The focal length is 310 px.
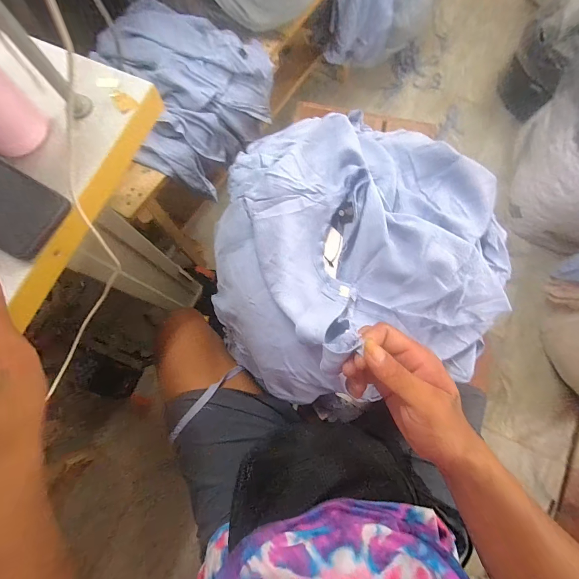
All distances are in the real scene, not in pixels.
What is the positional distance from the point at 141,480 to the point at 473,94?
1875mm

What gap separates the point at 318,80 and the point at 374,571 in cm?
145.0

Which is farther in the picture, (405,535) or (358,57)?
(358,57)

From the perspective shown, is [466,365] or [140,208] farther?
[140,208]

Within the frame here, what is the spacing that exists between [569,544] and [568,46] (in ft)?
4.394

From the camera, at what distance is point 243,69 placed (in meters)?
0.657

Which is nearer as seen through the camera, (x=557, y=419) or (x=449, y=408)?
(x=449, y=408)

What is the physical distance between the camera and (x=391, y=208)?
37.9cm

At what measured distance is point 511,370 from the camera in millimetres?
995

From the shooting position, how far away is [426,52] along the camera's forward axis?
122.4 cm

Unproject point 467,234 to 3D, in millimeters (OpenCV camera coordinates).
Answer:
(210, -64, 361)

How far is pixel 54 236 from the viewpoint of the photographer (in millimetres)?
331

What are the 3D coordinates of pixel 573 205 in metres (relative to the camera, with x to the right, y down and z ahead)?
(0.852, -0.251, 0.918)

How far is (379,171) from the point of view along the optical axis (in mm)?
392

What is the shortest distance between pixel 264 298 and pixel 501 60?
1.572 m

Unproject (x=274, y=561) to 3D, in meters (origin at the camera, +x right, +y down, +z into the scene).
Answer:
(-0.015, 0.270, 0.303)

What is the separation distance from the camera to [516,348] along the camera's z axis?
1.013 meters

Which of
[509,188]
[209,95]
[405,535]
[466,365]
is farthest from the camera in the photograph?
[509,188]

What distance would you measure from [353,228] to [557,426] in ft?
3.658

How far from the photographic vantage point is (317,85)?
48.59 inches

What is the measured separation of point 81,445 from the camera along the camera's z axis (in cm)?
92.6

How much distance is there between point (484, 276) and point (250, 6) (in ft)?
2.433

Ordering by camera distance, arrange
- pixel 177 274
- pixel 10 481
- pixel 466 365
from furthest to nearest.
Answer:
pixel 177 274
pixel 466 365
pixel 10 481
